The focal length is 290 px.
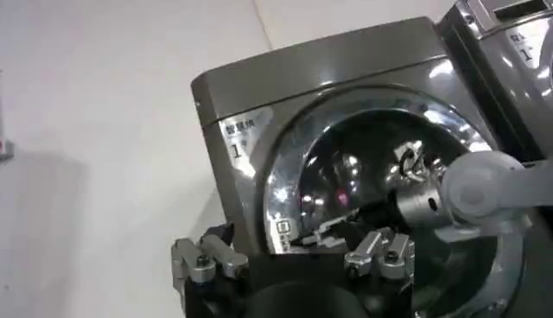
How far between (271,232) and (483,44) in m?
0.770

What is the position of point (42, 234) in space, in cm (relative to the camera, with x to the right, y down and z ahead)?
(-116.7, 35.8, 140.8)

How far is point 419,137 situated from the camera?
0.680m

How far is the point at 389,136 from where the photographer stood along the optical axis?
0.686m

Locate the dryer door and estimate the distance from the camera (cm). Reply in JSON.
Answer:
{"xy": [380, 182], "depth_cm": 67.4}

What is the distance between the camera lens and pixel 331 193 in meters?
0.661

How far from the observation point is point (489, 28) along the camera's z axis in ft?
2.584

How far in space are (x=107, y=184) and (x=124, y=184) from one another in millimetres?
90

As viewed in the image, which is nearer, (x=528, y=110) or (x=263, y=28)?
(x=528, y=110)

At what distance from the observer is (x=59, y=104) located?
1620 mm

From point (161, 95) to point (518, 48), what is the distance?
5.252ft

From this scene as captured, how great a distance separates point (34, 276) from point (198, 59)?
141.0cm

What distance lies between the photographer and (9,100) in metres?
1.614

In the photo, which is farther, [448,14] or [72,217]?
[72,217]

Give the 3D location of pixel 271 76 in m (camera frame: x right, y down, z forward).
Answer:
(-0.014, -0.210, 0.695)

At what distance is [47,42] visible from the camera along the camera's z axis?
1737mm

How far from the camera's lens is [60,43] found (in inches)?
68.43

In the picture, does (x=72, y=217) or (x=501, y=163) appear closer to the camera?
(x=501, y=163)
